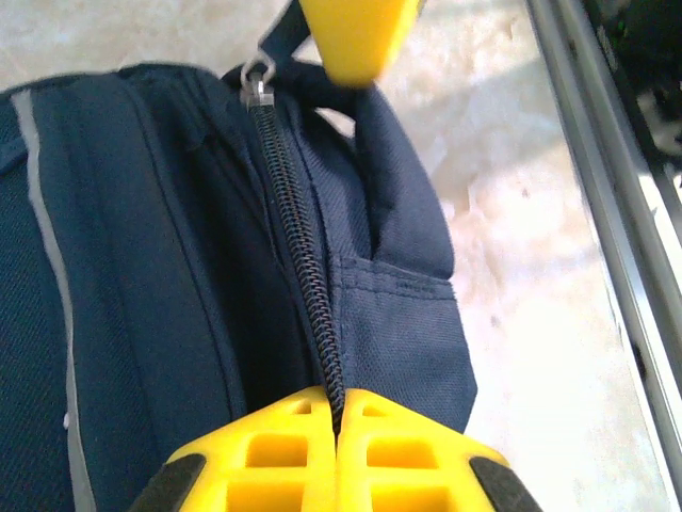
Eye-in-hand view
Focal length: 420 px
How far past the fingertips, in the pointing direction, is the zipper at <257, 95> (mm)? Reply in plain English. The forward distance from the fingertips along the gripper's pointing direction to the zipper at <257, 95> is 52 mm.
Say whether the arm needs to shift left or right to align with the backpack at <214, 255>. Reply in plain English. The side of the gripper that the backpack at <214, 255> is on is the left.
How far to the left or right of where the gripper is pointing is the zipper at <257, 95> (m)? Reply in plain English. The off-center distance of the zipper at <257, 95> from the gripper centerline is 0.022 m to the left.
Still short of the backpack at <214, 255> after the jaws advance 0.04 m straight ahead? Yes
